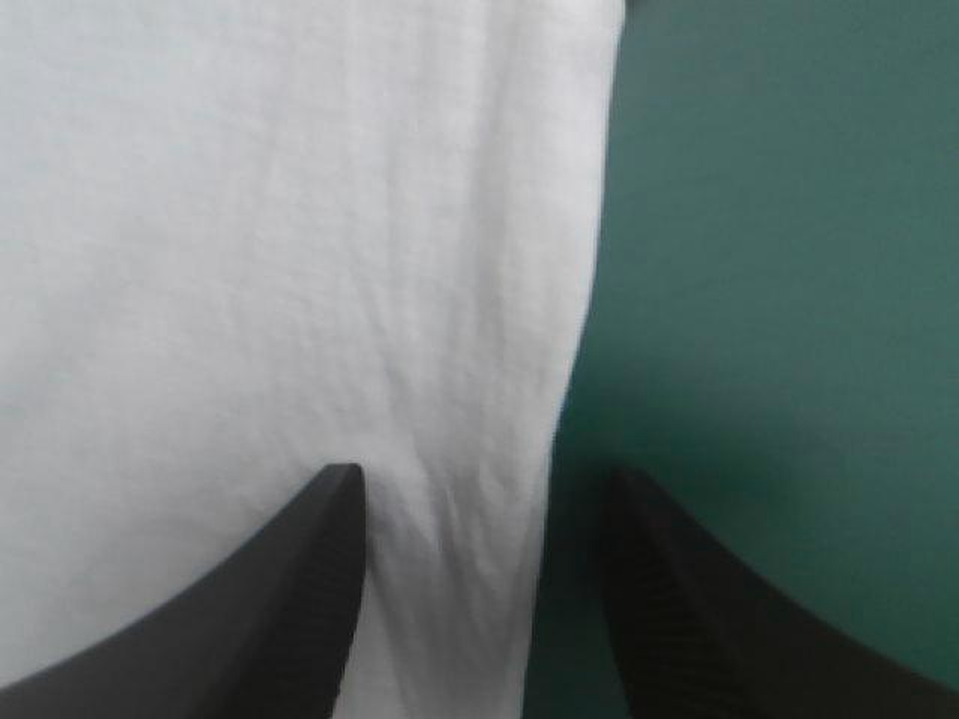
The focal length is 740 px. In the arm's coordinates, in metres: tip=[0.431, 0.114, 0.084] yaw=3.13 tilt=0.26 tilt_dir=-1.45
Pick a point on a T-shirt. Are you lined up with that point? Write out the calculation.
T-shirt: pixel (270, 226)
Spot straight below the gripper: (485, 519)
Gap right in the picture ≈ -0.035 m
Gap up in the picture ≈ 0.048 m
Picture right, in the arm's axes = (cos(yaw), sin(yaw)) = (cos(3.13), sin(3.13)) = (-1.000, 0.012)
Picture up, in the arm's axes = (-sin(yaw), cos(yaw)) = (-0.012, -1.000)
Move = gap right × picture right + gap up × picture up = -0.035 × (-1.000, 0.012) + 0.048 × (-0.012, -1.000) = (0.034, -0.048) m
Goal = tip + move = (0.431, 0.114) + (0.034, -0.048) = (0.465, 0.066) m
Distance to move = √(0.034² + (-0.048)²) = 0.059 m
Lined up (within 0.02 m)? 0.059 ≥ 0.02, so no
